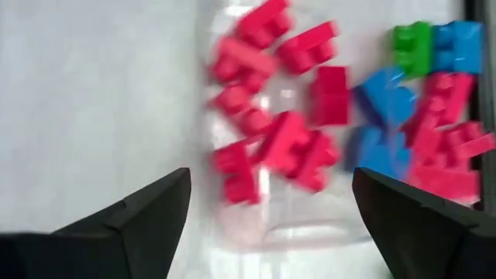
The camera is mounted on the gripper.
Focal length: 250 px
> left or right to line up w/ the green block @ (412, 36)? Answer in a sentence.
With respect to the fingers, the green block @ (412, 36) is located on the right.
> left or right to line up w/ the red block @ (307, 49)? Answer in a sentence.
With respect to the fingers, the red block @ (307, 49) is located on the right.
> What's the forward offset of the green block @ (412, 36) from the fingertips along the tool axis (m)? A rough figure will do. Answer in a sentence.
The approach-axis offset between the TCP and the green block @ (412, 36) is 0.24 m.
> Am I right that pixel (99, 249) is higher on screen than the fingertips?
No.
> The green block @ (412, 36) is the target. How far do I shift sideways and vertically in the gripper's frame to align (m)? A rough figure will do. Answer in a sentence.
The alignment correction needed for the green block @ (412, 36) in the gripper's frame is 0.19 m to the right and 0.07 m up.
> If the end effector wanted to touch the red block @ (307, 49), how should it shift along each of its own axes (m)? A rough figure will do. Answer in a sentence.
The TCP reaches the red block @ (307, 49) after a tool-frame translation of 0.05 m to the right, 0.05 m up and 0.19 m forward.
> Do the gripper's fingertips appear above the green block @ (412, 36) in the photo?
No.
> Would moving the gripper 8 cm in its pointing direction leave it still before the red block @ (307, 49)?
Yes
